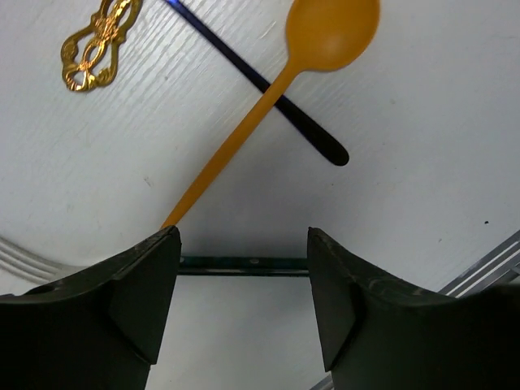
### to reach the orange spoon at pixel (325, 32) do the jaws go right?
yep

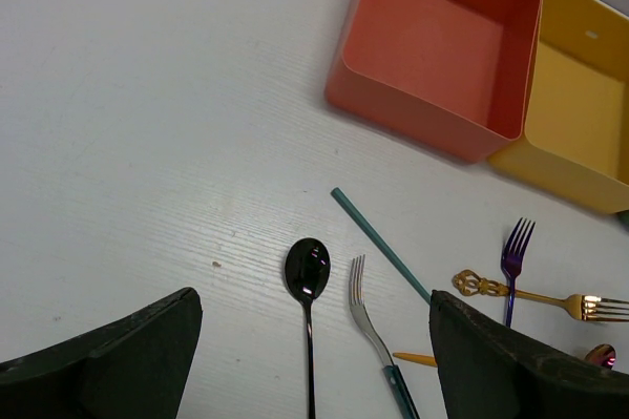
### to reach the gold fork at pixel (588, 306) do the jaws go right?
yep

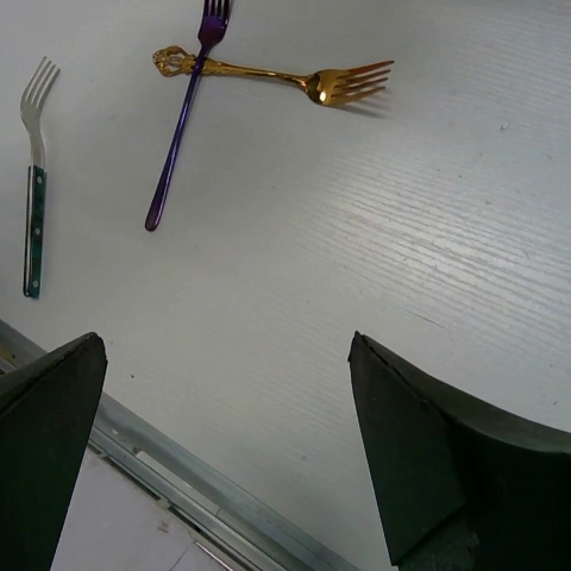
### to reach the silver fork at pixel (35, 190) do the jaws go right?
nope

